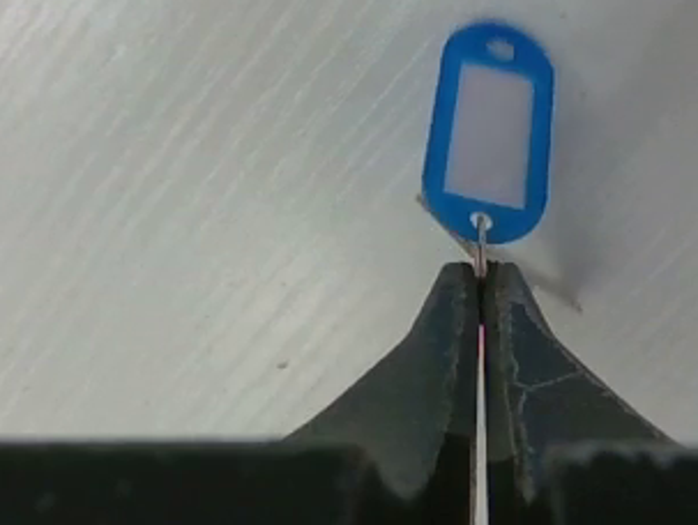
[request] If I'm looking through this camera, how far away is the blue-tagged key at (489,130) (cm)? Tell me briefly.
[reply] The camera is separated from the blue-tagged key at (489,130) by 15.8 centimeters.
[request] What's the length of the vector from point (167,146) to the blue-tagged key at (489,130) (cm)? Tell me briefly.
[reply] From point (167,146) to the blue-tagged key at (489,130) it is 6.5 centimeters.
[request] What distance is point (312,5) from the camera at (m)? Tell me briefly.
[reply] The camera is separated from point (312,5) by 0.171 meters.
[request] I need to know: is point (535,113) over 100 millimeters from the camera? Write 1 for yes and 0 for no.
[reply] 1
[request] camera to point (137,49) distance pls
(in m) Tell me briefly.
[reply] Point (137,49) appears at a camera distance of 0.176 meters.
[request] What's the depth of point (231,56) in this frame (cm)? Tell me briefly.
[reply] The camera is separated from point (231,56) by 17.5 centimeters.
